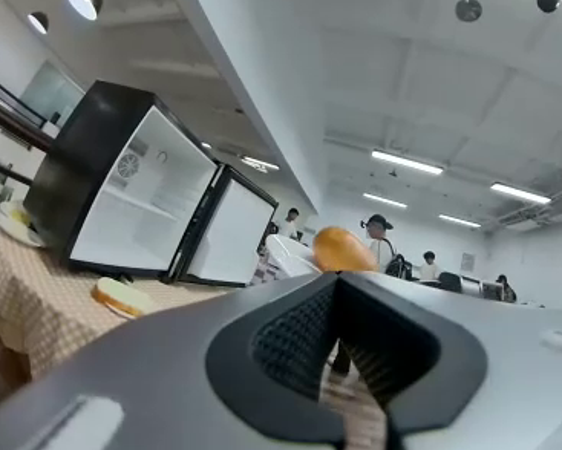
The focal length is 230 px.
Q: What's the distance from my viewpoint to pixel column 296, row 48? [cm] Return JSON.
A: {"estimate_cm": 228.2}
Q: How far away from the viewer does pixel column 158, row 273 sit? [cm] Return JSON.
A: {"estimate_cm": 80.7}
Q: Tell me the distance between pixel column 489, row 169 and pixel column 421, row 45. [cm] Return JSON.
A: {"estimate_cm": 320.9}
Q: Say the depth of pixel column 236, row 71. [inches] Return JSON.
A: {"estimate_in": 66.3}
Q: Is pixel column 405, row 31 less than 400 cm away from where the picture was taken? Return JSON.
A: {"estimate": true}
